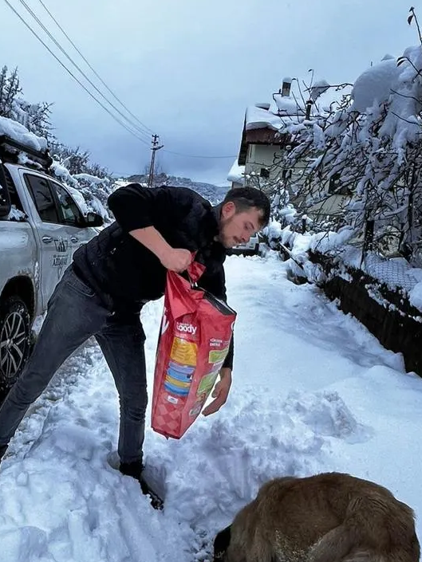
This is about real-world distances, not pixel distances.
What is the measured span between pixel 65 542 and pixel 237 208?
5.68 ft

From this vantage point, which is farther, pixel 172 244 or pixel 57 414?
pixel 57 414

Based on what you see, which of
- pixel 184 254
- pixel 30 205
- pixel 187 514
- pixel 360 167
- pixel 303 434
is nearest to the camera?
pixel 184 254

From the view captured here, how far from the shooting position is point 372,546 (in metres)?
1.82

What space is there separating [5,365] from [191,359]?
244 centimetres

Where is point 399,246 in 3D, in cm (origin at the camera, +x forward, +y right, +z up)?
(698, 236, 41)

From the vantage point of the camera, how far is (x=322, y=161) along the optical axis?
7.03 meters

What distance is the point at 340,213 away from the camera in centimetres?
784

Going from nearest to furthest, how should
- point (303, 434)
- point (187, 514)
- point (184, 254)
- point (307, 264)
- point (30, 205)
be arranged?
point (184, 254), point (187, 514), point (303, 434), point (30, 205), point (307, 264)

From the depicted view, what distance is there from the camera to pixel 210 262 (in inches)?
103

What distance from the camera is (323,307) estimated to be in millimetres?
8865

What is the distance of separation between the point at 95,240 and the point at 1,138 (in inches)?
157

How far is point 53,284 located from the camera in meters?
5.47

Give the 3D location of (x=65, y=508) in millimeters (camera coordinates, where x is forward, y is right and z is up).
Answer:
(2399, -720, -1125)

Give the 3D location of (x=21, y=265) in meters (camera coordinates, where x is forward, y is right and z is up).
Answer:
(4.41, -1.69, 0.13)

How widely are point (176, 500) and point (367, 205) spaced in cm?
475

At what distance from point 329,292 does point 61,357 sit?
287 inches

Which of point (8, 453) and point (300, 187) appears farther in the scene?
point (300, 187)

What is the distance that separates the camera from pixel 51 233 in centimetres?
530

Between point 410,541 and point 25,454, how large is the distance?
2122mm

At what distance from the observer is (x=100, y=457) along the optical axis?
3.02 m

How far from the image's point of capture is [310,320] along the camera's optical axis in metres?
7.79
